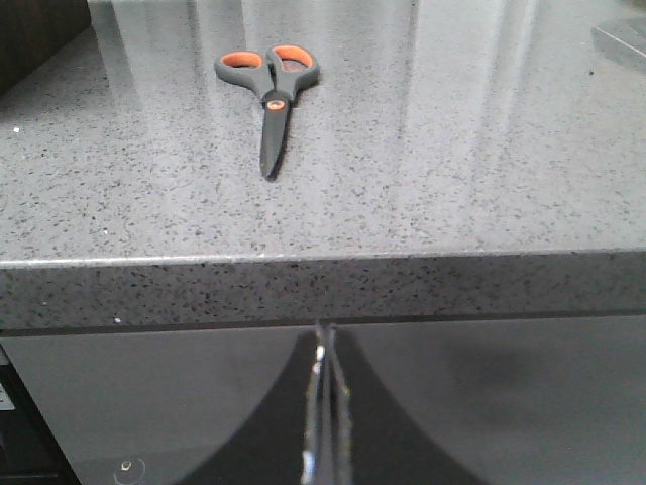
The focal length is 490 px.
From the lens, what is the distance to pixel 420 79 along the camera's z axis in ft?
1.26

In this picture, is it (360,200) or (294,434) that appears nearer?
(294,434)

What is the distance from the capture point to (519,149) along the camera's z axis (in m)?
0.29

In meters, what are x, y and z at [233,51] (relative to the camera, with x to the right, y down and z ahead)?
(-0.082, -0.160, 0.439)

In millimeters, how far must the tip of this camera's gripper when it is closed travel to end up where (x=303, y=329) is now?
120

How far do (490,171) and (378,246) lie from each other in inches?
3.68

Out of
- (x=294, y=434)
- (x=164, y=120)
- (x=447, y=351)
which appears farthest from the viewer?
(x=164, y=120)

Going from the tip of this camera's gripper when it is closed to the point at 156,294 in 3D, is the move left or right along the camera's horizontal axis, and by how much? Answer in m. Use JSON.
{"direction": "left", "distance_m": 0.076}

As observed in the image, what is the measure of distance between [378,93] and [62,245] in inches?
9.23

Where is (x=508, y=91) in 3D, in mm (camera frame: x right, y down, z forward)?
(132, -102, 362)

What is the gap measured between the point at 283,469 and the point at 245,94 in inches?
12.85

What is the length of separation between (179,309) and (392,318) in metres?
0.10

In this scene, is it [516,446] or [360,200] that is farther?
[516,446]

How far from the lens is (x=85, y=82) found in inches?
14.77

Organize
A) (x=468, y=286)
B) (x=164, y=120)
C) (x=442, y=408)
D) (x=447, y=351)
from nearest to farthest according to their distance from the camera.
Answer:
(x=468, y=286) < (x=447, y=351) < (x=442, y=408) < (x=164, y=120)

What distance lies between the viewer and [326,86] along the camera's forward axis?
1.219ft

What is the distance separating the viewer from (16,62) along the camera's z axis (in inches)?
14.57

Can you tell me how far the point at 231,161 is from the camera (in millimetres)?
280

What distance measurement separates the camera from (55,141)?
29.8cm

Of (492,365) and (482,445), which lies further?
(482,445)

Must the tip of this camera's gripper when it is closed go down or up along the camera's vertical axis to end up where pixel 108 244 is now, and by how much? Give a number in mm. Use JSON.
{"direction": "up", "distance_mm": 27}

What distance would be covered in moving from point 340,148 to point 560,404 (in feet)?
0.61

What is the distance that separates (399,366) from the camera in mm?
248

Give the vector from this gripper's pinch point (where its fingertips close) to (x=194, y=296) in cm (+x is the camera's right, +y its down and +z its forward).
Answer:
(-6.0, -0.3, 10.4)

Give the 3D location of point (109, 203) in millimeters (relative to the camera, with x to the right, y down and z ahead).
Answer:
(-107, -14, 245)

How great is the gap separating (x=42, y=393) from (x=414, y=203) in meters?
0.21

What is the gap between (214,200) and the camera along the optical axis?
0.812ft
